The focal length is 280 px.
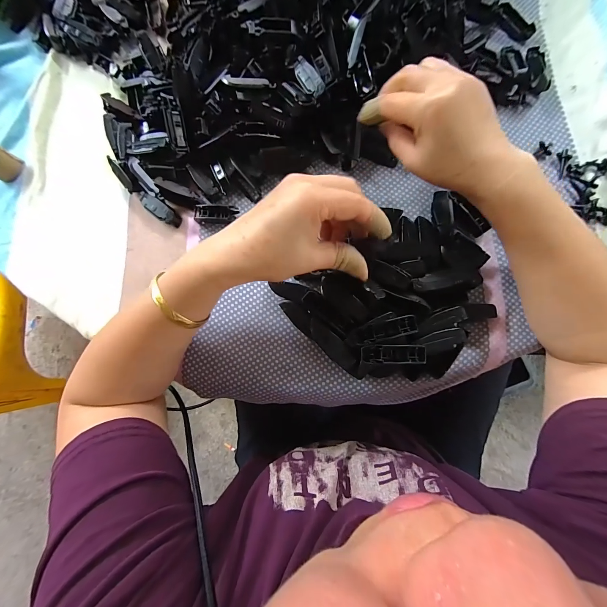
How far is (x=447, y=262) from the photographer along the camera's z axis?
281 millimetres

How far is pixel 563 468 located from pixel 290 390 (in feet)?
0.735

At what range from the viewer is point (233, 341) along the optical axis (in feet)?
0.968

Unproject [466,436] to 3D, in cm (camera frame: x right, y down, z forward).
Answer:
(26.9, 22.1, 46.4)

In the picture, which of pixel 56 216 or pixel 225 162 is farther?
pixel 56 216

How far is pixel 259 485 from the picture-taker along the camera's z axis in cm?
26.0

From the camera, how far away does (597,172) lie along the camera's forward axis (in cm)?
29.8

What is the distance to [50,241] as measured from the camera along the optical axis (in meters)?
0.343

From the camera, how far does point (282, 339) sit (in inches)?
11.58

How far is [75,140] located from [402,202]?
1.342ft

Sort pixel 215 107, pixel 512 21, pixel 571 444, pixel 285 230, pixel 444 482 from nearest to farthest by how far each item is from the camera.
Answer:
pixel 285 230, pixel 571 444, pixel 444 482, pixel 215 107, pixel 512 21

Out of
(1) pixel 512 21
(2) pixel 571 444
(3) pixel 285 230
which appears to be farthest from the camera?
(1) pixel 512 21

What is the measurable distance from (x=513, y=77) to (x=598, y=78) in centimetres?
9.9

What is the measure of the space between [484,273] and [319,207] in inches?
8.29

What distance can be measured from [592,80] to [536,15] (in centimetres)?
10.5

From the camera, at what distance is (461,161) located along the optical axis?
0.216 m

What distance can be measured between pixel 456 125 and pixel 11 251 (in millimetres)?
473

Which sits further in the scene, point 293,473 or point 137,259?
point 137,259

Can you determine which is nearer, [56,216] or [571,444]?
[571,444]

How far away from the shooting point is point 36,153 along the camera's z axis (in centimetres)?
33.2

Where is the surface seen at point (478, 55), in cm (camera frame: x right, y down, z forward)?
(19.2, -27.2, 30.7)

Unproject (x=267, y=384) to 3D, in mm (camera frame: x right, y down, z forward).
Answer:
(-37, 85, 291)

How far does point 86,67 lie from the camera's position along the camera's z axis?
357mm
